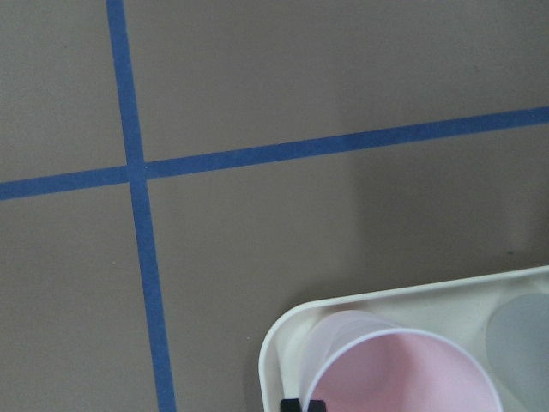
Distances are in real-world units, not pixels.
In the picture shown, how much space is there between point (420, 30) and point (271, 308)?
18.4cm

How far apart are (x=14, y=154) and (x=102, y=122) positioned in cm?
5.4

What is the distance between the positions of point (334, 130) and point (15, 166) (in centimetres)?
18.5

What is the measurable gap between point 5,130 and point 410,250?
0.798 feet

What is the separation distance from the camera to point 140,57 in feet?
0.76

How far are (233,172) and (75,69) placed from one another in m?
0.11

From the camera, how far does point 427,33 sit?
0.770 feet

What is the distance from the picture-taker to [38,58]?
231mm

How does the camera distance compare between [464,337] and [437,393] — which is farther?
[464,337]

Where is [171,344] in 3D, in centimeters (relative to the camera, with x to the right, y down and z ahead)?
(-5.8, 7.7, 22.6)

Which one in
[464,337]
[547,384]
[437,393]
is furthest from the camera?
[464,337]

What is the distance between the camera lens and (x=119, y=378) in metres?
0.23

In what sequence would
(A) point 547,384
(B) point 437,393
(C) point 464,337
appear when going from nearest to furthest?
(A) point 547,384, (B) point 437,393, (C) point 464,337

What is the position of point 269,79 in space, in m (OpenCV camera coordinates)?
(-0.003, -0.075, 0.233)

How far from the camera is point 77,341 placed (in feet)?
0.74

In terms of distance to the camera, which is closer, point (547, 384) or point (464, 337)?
point (547, 384)

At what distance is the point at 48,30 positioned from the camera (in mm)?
231

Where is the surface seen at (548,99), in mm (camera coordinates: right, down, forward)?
(162, -65, 234)

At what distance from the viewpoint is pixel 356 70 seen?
0.23 m

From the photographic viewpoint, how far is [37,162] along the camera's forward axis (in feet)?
0.75

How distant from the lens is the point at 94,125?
0.23 meters

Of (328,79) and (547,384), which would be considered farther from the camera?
(328,79)

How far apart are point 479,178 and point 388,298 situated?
88 mm
